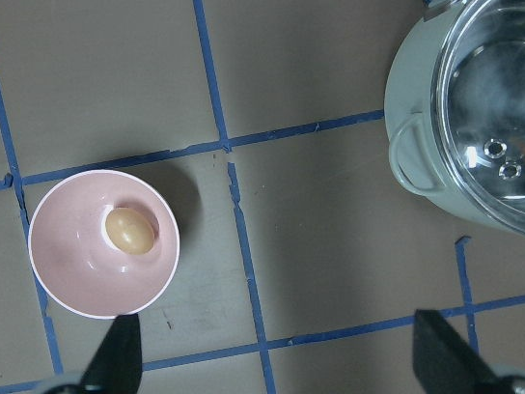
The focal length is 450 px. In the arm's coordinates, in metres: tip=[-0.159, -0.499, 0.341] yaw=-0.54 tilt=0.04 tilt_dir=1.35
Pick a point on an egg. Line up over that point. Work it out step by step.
Egg: at (129, 229)
Spot straight below the gripper: (254, 194)
Error right in the picture: about -0.133 m
Error up in the picture: about -0.031 m
Picture right, in the arm's axes = (cos(yaw), sin(yaw)) = (cos(-0.54), sin(-0.54)) = (0.858, -0.514)
Picture up, in the arm's axes = (-sin(yaw), cos(yaw)) = (0.514, 0.858)
Move = error right * picture right + error up * picture up = -0.133 * (0.858, -0.514) + (-0.031) * (0.514, 0.858) = (-0.130, 0.042) m
New position = tip + move = (-0.159, -0.499) + (-0.130, 0.042) = (-0.289, -0.457) m
Length of the move = sqrt((-0.130)^2 + 0.042^2) = 0.137 m
Lined up to begin with (within 0.02 m)? 0.137 >= 0.02, so no
